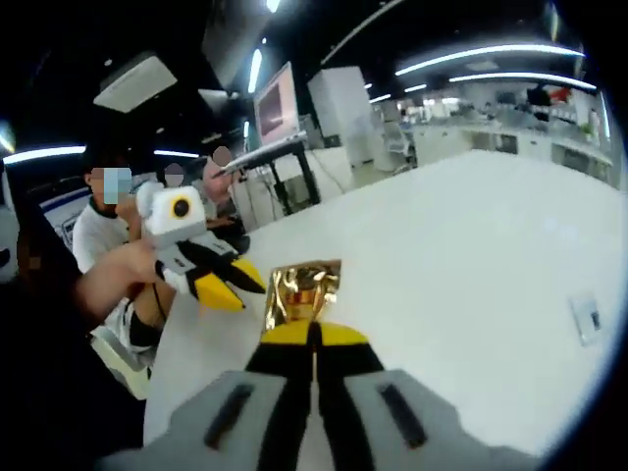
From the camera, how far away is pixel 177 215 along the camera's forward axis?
0.627 feet

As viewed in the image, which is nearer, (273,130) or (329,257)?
(329,257)

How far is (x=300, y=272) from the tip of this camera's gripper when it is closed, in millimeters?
38

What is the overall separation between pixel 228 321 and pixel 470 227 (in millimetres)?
357

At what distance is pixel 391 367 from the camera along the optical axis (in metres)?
0.125

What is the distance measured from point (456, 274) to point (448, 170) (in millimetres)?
457

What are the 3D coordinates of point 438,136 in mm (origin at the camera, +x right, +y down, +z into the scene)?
(1556, -1188, 2020)

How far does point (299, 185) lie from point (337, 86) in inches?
123.73

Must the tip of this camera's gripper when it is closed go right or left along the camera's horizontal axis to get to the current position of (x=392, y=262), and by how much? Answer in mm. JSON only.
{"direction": "right", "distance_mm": 86}

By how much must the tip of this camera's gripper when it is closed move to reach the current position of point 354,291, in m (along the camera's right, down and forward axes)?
(0.034, 0.010, 0.088)

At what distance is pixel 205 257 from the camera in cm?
20.9

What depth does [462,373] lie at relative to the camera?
0.092 m

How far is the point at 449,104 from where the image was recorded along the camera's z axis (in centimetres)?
313.4

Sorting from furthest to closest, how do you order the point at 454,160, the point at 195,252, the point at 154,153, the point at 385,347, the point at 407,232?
the point at 154,153, the point at 454,160, the point at 407,232, the point at 195,252, the point at 385,347

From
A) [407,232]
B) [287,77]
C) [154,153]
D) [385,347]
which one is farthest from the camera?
[154,153]

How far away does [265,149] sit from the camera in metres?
0.506

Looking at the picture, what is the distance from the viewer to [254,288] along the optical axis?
212 mm

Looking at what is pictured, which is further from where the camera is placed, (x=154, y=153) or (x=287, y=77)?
(x=154, y=153)

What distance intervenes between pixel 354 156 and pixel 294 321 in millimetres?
4556

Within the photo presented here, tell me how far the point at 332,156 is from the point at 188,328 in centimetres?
192.5

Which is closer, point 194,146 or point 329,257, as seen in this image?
point 329,257

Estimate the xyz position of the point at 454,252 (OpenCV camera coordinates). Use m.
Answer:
(0.174, 0.025, 0.209)

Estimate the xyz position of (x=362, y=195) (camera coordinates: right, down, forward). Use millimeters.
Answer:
(119, -88, 482)

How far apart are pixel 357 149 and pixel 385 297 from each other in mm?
4516

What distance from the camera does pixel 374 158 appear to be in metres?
3.512

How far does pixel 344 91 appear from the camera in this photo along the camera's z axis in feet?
12.328

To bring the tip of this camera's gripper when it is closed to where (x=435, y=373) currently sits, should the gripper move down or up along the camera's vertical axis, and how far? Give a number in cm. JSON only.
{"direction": "down", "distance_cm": 4.8}
